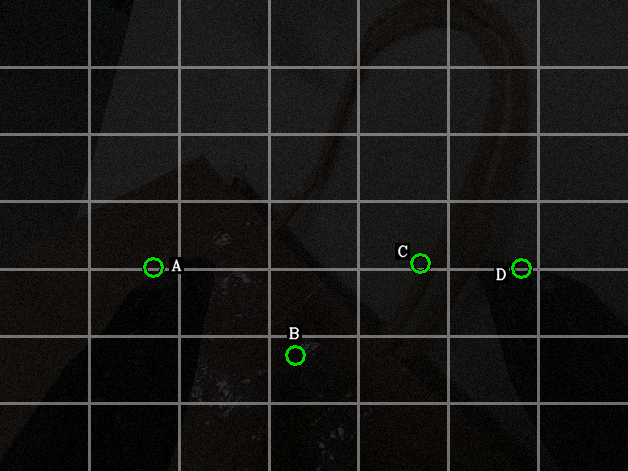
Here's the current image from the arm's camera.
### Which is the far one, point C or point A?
point A

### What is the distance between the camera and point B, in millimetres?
110

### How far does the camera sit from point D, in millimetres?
88

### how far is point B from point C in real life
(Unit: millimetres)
43

